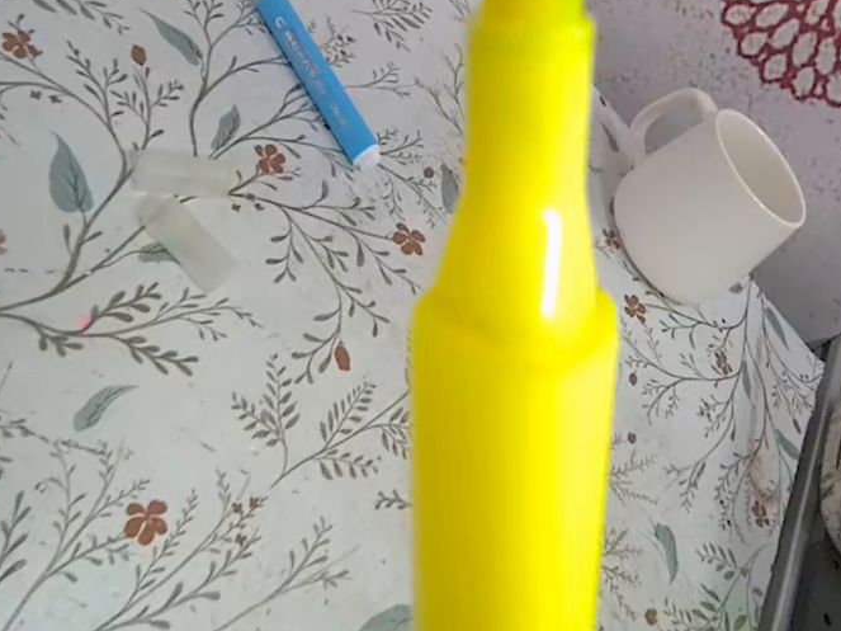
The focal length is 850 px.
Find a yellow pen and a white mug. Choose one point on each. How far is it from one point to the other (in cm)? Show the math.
Yellow pen: pixel (513, 344), depth ≈ 5.7 cm
White mug: pixel (707, 201), depth ≈ 49.6 cm
Difference across the image ≈ 11.2 cm
Depth difference = 49.6 - 5.7 = 43.9 cm
Distance = sqrt(difference across the image^2 + depth difference^2) = sqrt(11.2^2 + 43.9^2) = 45.3 cm
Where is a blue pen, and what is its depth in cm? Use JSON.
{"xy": [352, 132], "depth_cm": 40.3}
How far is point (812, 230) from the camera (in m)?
0.657
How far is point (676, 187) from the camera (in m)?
0.505
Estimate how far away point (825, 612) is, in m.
0.453
